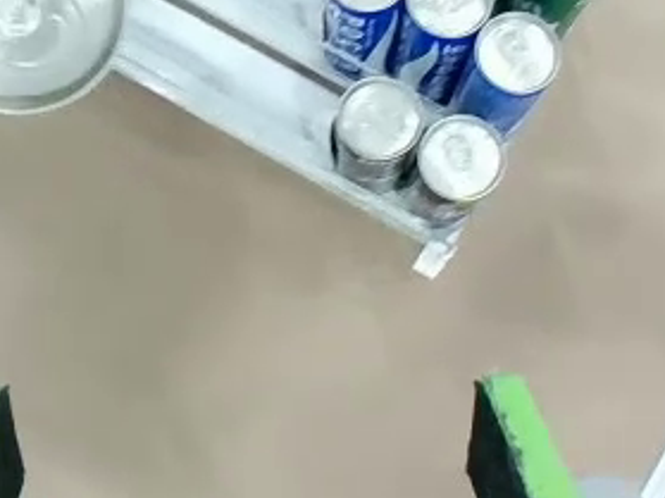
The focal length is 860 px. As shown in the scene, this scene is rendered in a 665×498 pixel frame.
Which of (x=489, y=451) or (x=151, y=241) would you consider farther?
(x=151, y=241)

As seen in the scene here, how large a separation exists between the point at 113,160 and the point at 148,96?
5.7 cm

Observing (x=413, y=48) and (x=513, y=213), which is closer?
(x=413, y=48)

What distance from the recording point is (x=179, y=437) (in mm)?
602

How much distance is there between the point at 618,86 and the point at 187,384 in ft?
1.31

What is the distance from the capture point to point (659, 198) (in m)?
0.63

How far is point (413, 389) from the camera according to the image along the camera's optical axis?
2.004ft

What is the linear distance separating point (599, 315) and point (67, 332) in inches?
15.41

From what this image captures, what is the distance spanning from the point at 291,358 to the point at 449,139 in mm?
204

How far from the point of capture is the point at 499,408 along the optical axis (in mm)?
135

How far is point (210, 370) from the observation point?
0.61 m

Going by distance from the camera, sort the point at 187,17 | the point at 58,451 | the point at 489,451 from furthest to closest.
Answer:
the point at 187,17
the point at 58,451
the point at 489,451

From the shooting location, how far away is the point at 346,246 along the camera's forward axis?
0.62 meters

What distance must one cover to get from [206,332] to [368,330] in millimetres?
116

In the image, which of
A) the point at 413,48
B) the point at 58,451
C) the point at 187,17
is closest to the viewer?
the point at 413,48

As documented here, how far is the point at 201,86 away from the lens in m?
0.63

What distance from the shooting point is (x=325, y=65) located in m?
0.63

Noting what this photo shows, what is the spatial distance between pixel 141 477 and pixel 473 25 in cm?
38.5

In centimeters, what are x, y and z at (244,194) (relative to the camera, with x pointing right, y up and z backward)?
(-6.4, 4.0, -62.6)

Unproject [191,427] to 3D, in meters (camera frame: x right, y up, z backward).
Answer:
(-0.098, -0.130, -0.603)

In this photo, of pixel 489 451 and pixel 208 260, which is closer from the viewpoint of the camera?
pixel 489 451

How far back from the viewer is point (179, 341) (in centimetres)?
61.2

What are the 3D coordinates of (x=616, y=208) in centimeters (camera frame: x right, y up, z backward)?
(21.6, 2.7, -63.1)
